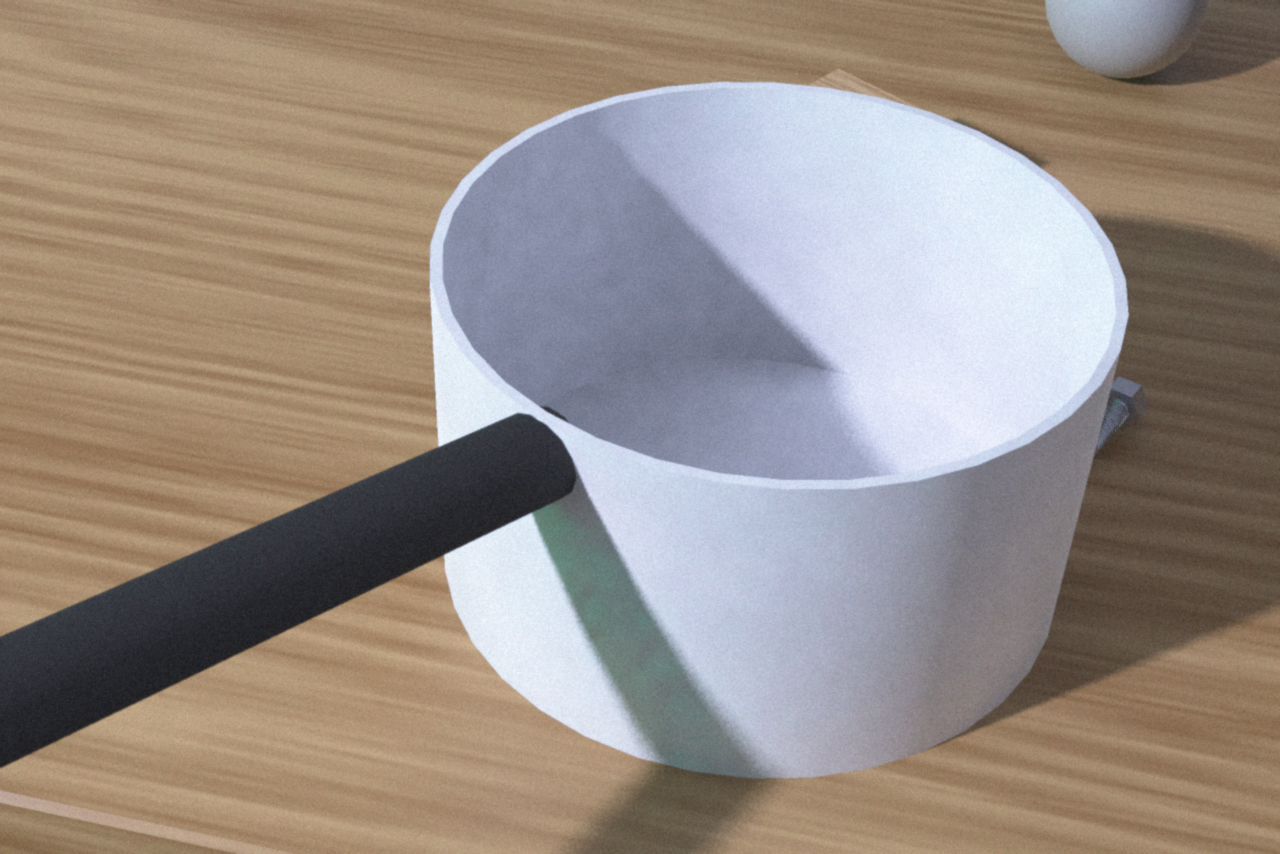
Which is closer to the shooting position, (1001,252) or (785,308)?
(1001,252)

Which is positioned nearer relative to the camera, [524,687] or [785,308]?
[524,687]

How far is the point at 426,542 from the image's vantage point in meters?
0.478

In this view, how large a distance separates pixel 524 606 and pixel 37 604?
0.439 ft

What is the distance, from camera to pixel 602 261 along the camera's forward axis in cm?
64.3

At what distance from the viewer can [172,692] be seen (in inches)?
22.43

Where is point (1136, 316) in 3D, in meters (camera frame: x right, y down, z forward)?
(0.154, -0.034, 0.710)

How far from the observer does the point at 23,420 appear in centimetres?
64.9

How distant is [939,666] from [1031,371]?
0.357 feet

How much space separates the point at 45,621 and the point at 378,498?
7.8 centimetres

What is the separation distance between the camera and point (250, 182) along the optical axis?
29.42 inches

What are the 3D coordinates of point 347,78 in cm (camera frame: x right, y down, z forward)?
(-10.2, -12.2, 80.0)

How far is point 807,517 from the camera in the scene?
1.638ft

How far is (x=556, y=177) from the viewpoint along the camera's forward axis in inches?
24.18

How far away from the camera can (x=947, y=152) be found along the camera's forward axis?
0.616m

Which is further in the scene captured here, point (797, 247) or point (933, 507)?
point (797, 247)

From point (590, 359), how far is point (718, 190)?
0.062m

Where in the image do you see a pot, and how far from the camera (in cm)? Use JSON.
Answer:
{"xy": [718, 353], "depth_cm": 67.7}
